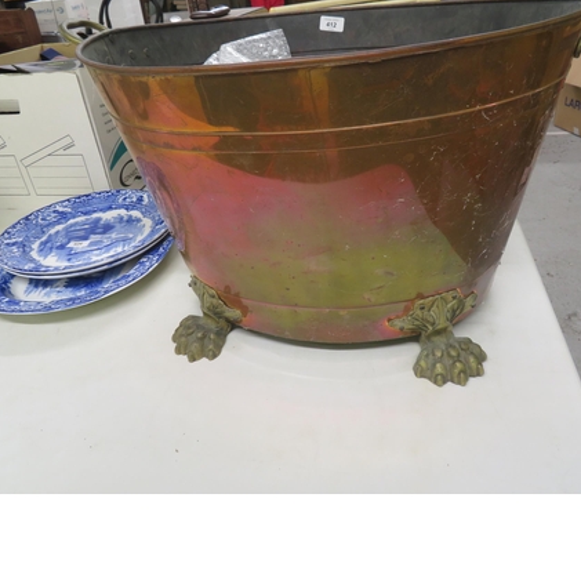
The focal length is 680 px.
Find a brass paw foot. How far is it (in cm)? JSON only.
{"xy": [442, 340], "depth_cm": 73.7}
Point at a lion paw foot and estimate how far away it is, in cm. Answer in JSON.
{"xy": [450, 360], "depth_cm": 72.4}
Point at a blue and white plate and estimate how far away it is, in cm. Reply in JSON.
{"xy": [54, 291], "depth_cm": 87.1}
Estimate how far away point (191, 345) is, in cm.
78.2
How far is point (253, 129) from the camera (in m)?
0.602
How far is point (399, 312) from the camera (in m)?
0.714
